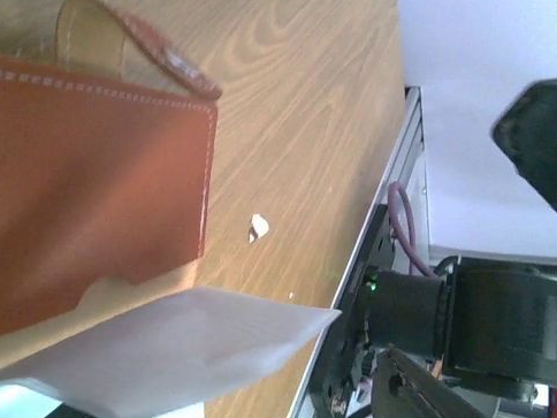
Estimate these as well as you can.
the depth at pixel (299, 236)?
The camera is 26.8 cm from pixel (299, 236).
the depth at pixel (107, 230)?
The camera is 11.8 cm from pixel (107, 230).
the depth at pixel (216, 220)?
The camera is 19.0 cm from pixel (216, 220).
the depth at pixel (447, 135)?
The camera is 58.6 cm from pixel (447, 135).
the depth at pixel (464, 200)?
The camera is 63.9 cm from pixel (464, 200).
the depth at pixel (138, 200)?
The camera is 12.9 cm from pixel (138, 200).
